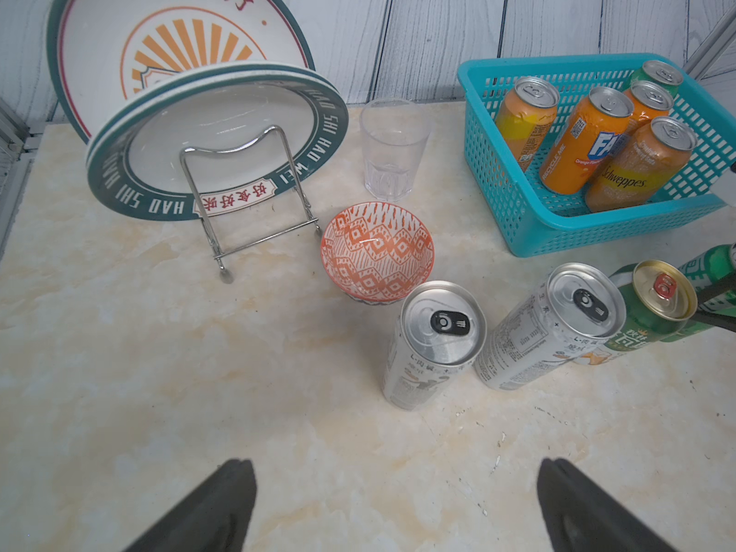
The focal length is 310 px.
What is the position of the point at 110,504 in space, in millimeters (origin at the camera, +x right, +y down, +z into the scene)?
(-203, 169, 249)

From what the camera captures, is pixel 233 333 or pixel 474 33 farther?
pixel 474 33

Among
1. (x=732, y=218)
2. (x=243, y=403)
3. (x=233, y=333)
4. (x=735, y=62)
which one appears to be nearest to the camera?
(x=243, y=403)

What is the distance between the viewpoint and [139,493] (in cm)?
25.3

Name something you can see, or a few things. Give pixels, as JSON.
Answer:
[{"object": "wire rack", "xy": [297, 182]}]

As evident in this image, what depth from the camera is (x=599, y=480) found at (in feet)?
0.87

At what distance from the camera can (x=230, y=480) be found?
0.08m

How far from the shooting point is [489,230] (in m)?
0.40

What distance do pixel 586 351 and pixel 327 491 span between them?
228 millimetres

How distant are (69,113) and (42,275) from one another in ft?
0.61

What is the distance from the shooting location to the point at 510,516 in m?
0.25

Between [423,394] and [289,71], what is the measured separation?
221 mm

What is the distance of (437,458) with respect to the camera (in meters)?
0.27

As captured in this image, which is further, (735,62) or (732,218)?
(735,62)

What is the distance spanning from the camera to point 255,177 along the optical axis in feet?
1.10

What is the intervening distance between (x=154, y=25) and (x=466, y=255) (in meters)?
0.34

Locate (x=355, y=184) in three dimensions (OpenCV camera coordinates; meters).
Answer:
(-0.014, -0.115, 0.428)

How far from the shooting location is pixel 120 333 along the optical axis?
1.035 ft
